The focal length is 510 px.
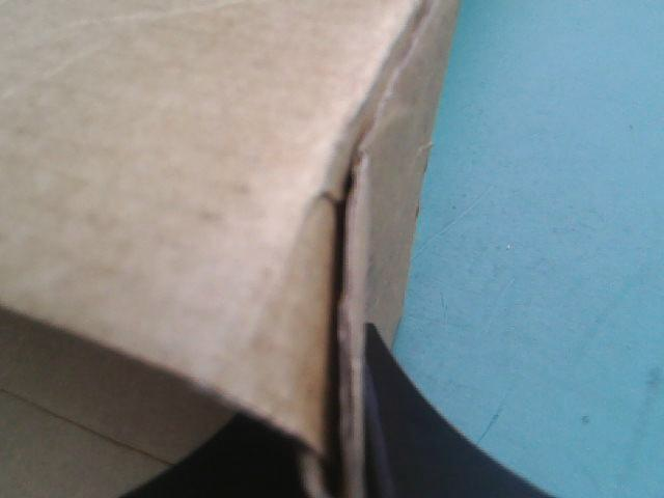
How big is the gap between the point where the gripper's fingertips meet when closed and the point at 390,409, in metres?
0.041

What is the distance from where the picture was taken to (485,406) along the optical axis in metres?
0.229

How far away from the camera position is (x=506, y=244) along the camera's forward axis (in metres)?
0.269

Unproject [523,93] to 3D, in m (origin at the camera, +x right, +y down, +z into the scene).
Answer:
(0.119, -0.081, 0.318)

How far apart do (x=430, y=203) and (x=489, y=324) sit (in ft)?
0.236

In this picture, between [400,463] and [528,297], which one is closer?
[400,463]

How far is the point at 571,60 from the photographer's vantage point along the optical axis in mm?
330

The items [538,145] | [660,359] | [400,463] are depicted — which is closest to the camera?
[400,463]

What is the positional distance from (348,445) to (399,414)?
1.1cm

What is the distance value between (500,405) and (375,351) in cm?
15.3

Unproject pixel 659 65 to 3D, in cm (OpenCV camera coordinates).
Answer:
(20.7, -10.0, 32.5)

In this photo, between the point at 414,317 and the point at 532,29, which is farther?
the point at 532,29

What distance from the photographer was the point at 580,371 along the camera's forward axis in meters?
0.235

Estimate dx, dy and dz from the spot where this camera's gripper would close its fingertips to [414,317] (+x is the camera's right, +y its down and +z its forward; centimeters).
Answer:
(3.9, 1.3, 12.8)

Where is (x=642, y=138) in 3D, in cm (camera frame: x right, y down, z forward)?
(18.0, -5.0, 29.8)

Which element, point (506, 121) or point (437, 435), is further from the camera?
point (506, 121)

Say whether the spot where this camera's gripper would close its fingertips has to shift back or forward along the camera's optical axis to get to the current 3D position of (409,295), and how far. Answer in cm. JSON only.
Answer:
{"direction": "forward", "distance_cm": 13.4}

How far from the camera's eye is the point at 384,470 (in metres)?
0.065

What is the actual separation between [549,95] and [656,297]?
133mm

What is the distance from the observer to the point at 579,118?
307 millimetres

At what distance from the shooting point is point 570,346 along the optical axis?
241 mm

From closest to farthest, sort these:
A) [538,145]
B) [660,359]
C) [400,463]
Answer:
[400,463], [660,359], [538,145]

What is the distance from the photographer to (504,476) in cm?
6.4

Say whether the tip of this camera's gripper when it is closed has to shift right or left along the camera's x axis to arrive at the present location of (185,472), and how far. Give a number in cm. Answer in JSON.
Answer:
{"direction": "left", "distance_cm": 1.9}

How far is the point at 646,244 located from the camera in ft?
0.871

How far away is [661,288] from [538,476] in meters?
0.112
